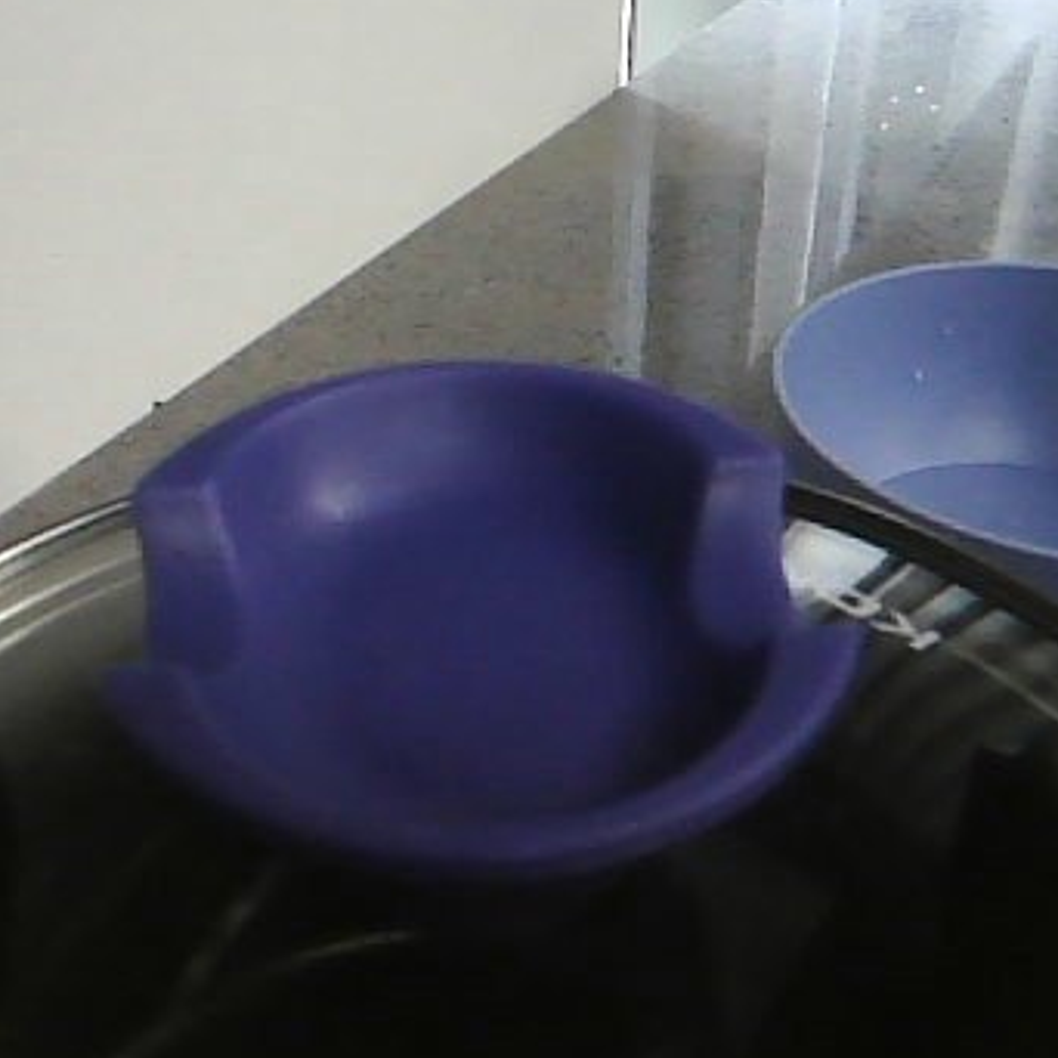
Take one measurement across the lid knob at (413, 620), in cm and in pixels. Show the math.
True span ≈ 5.2 cm
Edges: (146, 620), (808, 620)
Apparent span = 808 − 146 = 662 px
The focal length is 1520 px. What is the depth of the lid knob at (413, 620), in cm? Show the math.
Distance = focal length × true span / apparent span = 1520 × 5.2 / 662 = 11.9 cm
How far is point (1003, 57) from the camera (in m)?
0.792
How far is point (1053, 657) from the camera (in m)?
0.166
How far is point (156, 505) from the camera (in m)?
0.129
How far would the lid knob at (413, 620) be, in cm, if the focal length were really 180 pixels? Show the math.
Distance = focal length × true span / apparent span = 180 × 5.2 / 662 = 1.4 cm
